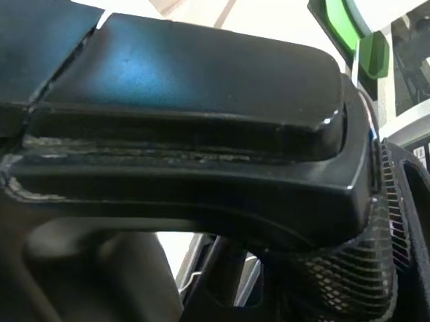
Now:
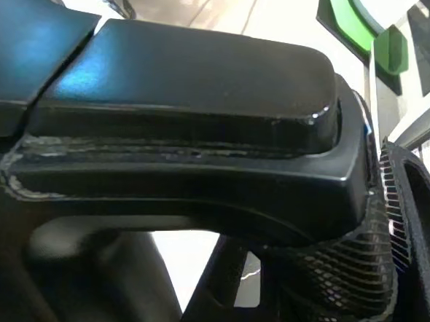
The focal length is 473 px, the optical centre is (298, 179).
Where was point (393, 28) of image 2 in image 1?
[378, 33]
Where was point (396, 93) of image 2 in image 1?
[376, 99]
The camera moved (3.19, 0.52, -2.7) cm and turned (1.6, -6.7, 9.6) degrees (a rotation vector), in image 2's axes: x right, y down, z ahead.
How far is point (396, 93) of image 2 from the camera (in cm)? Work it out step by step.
Match in image 1: (376, 99)
Lens distortion: small
Without the rotation = (376, 99) rotated by (-1.6, 6.7, -9.6) degrees = (420, 94)
Shift in x = 420 - 396 = 24 px
Pixels from centre = 420 - 298 = 122 px
Depth = (focal length * move right - pixels from centre * move ahead) / shift = (473 * 3.19 - 122 * (-2.7)) / 24 = (1508.87 - (-329.4)) / 24 = 1838.27 / 24 = 76.6 cm
